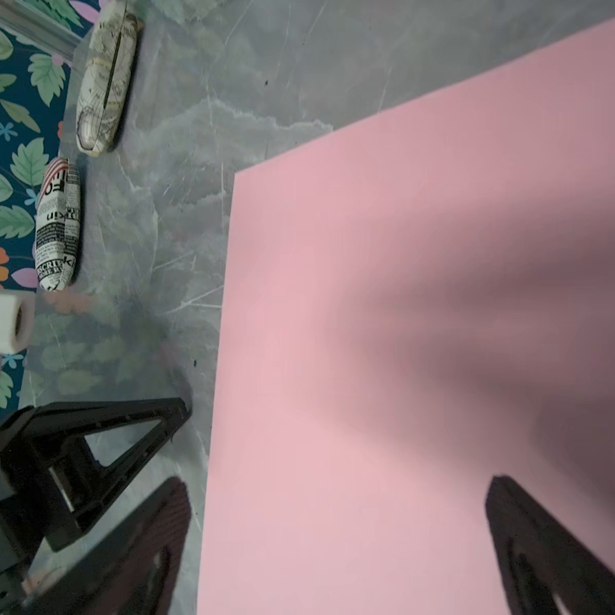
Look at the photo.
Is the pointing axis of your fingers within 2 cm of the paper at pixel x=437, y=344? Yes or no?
no
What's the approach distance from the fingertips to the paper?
5.3 cm
